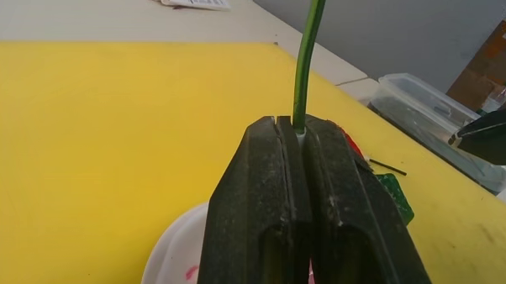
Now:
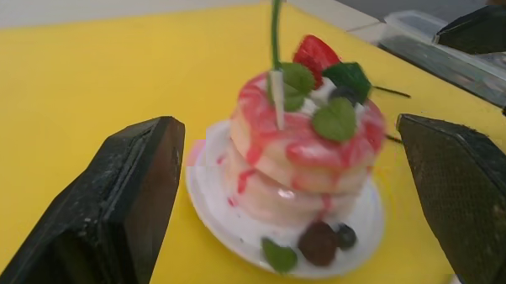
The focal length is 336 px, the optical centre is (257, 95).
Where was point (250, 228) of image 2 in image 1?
out of view
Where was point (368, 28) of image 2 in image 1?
[355, 83]
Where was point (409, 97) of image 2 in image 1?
[405, 175]
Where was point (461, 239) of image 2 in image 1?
on the gripper
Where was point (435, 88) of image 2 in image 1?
[428, 164]
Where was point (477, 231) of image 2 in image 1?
on the gripper
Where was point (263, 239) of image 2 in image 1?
out of view
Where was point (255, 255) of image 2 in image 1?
out of view
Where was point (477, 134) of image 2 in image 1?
on the gripper
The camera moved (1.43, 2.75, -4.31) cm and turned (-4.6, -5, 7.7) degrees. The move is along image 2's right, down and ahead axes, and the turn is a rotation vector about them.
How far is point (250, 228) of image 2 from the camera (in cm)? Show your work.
In image 1: out of view, so can't triangulate
Depth by eye ≈ 16.5 cm
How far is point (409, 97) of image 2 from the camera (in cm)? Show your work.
In image 1: (405, 175)
Lens distortion: small
Without the rotation = (405, 175) rotated by (4.6, 5, -7.7) degrees = (447, 127)
Shift in x = 447 - 409 = 38 px
Pixels from centre = 447 - 257 = 190 px
Depth = (focal length · move right - pixels from centre · move ahead) / shift = (336 · 1.43 - 190 · (-4.31)) / 38 = (480.48 - (-818.9)) / 38 = 1299.38 / 38 = 34.2 cm
